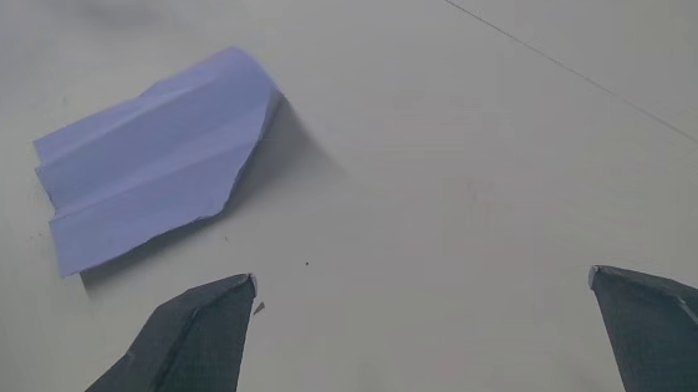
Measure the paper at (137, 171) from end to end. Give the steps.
Physical size ≈ 12.1 cm
Opposite edges: (55, 211), (278, 104)
Apparent size = √((278 − 55)² + (211 − 104)²) = 247 px
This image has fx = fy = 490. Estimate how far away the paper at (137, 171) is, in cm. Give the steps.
Depth = focal length × physical size ÷ apparent size = 490 × 12.1 ÷ 247 = 24.0 cm
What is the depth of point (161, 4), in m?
0.345
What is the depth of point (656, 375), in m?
0.080
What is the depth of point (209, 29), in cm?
32.0
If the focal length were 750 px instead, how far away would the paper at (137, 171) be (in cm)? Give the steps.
Depth = focal length × physical size ÷ apparent size = 750 × 12.1 ÷ 247 = 36.7 cm
